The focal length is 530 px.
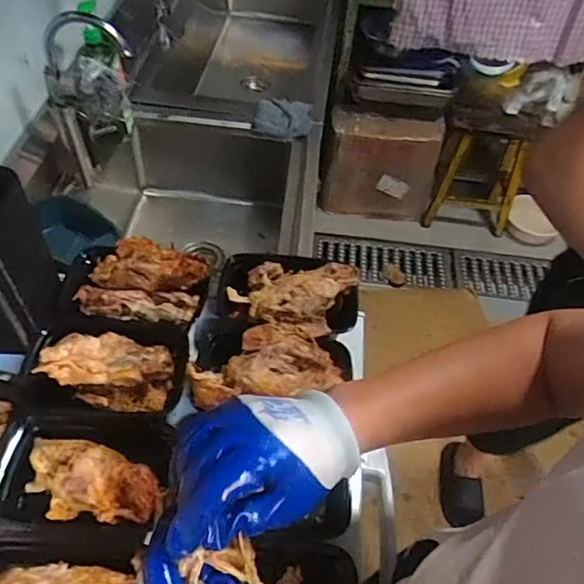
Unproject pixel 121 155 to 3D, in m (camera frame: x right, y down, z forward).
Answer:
(-0.481, -0.387, 1.490)

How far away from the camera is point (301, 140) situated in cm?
147.5

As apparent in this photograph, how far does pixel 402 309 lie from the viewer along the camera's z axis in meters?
2.238

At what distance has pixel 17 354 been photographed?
78.2cm

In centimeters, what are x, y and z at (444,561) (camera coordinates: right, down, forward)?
(12.2, 21.4, 42.1)

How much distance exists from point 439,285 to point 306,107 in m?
1.398

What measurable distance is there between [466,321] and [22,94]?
1.834 meters

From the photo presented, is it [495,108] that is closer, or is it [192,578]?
[192,578]

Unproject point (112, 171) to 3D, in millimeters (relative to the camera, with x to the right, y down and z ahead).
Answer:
(-516, -346, 1512)

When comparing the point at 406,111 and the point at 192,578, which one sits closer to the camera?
the point at 192,578

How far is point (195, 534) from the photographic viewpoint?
1.147 ft

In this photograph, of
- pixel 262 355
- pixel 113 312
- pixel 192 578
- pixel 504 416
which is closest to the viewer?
pixel 192 578

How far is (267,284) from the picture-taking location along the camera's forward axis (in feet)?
2.648

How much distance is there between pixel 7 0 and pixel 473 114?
212.8cm

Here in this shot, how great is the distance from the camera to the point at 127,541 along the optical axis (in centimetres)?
61.7

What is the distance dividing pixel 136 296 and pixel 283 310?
225 millimetres

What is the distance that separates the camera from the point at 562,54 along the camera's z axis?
2146 millimetres

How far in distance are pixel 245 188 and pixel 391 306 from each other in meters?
0.942

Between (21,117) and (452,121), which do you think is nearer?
(21,117)

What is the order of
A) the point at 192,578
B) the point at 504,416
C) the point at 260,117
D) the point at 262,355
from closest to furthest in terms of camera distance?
the point at 192,578, the point at 504,416, the point at 262,355, the point at 260,117

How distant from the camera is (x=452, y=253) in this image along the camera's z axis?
261.8 centimetres

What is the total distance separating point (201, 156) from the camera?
59.95 inches

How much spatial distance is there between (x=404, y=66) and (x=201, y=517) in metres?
2.700
